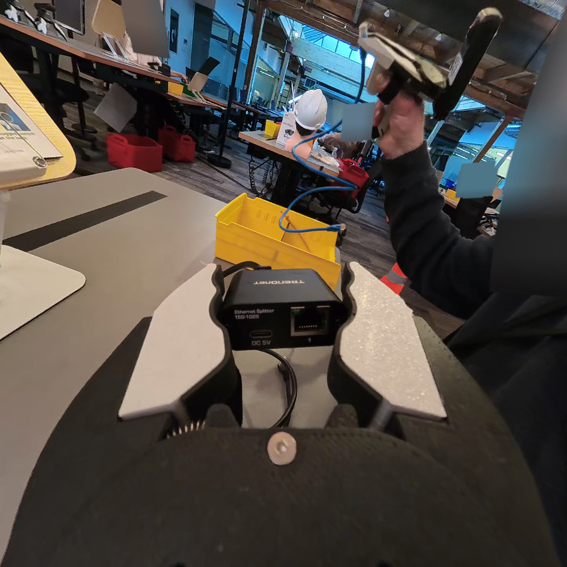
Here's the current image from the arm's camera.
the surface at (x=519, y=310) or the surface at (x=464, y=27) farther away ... The surface at (x=464, y=27)
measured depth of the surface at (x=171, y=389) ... 6.4cm
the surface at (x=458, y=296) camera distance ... 43.2cm
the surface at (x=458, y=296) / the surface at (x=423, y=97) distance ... 34.3cm
